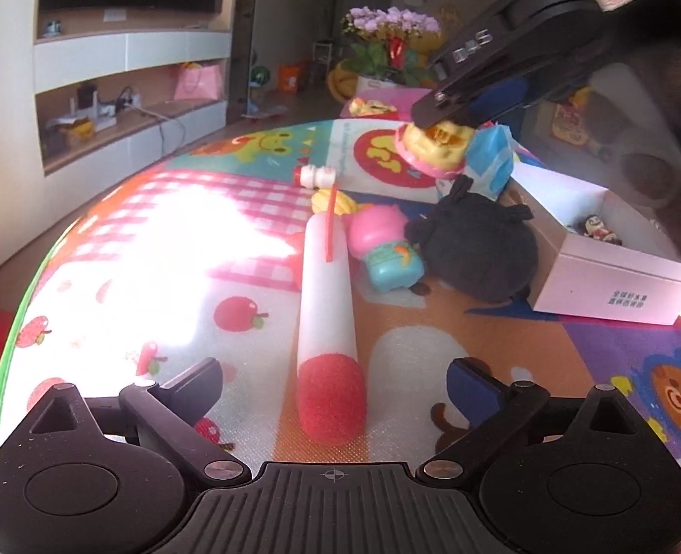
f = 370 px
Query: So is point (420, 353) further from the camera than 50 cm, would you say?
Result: no
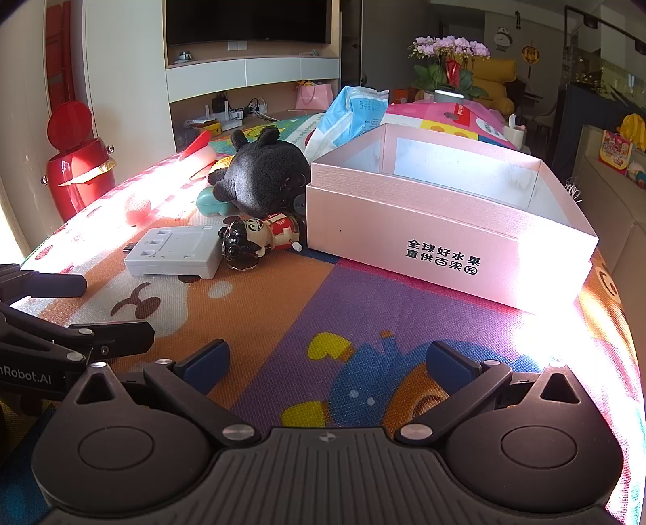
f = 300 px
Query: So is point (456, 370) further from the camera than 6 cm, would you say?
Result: yes
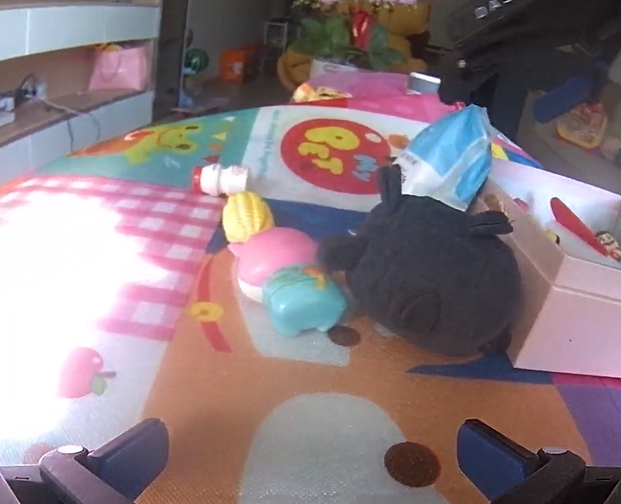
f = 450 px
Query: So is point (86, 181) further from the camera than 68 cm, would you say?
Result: no
